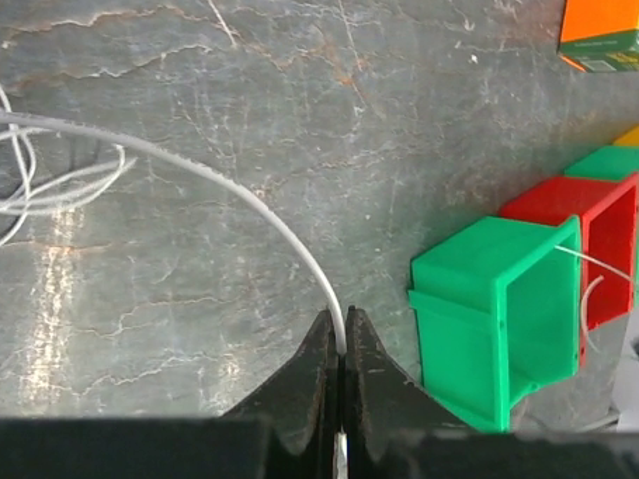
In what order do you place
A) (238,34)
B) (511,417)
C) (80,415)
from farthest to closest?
(511,417) → (238,34) → (80,415)

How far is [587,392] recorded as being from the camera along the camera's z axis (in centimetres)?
69.7

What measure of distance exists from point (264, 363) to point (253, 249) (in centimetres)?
7.0

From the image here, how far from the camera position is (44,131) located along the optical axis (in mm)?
228

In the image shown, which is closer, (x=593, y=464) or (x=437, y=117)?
(x=593, y=464)

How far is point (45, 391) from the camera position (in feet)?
0.81

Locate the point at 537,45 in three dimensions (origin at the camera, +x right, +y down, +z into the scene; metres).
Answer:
(0.188, -0.168, 0.466)

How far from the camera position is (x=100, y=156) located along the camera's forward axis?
245 mm

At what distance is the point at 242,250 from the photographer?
0.30m

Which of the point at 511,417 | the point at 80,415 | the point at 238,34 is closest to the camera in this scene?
the point at 80,415

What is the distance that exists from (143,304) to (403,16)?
238 millimetres

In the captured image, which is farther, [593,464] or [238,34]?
[238,34]

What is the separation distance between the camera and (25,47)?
21.9 cm

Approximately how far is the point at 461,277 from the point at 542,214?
119 millimetres

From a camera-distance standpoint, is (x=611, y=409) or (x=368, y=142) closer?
(x=368, y=142)

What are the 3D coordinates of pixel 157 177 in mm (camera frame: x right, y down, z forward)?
(-76, -29, 263)

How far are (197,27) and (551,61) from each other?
354mm

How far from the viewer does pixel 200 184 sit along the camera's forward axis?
27.9 centimetres

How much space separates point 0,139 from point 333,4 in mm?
188

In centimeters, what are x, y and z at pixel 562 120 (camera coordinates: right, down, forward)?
(23.6, -11.6, 52.2)

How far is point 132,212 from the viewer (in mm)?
258

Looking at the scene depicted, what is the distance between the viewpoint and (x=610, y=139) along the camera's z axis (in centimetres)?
60.5

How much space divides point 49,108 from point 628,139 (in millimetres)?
597
